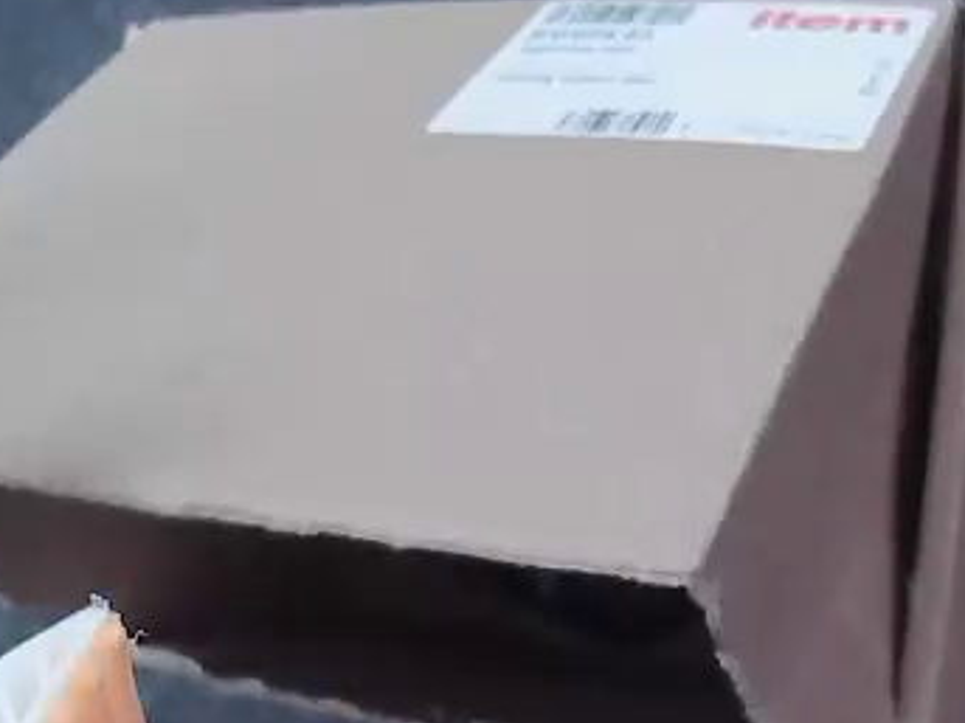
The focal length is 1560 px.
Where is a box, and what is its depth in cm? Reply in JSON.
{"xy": [530, 378], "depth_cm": 19.3}
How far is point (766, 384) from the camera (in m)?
0.182
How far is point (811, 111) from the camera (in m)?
0.222
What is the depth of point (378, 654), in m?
0.329
